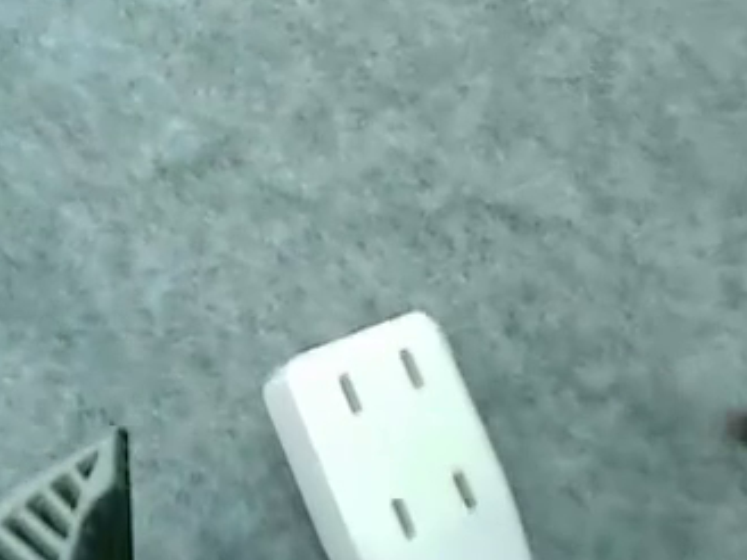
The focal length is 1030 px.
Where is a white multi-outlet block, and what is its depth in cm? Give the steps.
Position in the image: (383, 433)
Endpoints: (320, 532), (496, 459)
Span in pixels = sqrt((496 - 320)^2 + (532 - 459)^2) = 191 px
Real span: about 2.7 cm
Distance = focal length * real span / span in pixels = 1030 * 2.7 / 191 = 14.6 cm
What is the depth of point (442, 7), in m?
0.180
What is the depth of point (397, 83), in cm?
17.3
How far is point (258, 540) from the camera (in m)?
0.151
